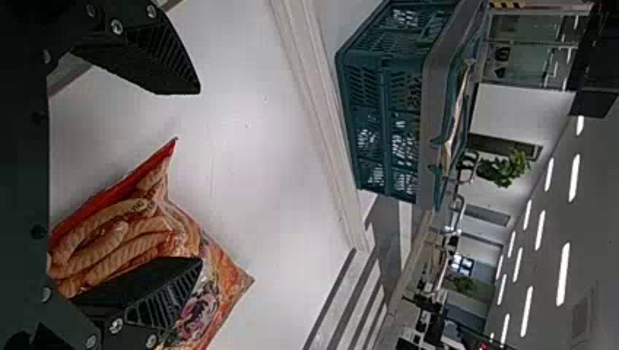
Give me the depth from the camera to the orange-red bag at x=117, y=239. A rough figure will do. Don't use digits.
eighteen centimetres
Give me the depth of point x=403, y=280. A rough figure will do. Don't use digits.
six hundred twenty-seven centimetres
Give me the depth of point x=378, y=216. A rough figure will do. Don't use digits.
three hundred seventy-eight centimetres
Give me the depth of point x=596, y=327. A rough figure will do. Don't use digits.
four hundred seven centimetres
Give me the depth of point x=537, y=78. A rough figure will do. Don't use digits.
eight hundred eighty-seven centimetres
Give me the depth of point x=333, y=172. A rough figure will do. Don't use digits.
fifty-one centimetres
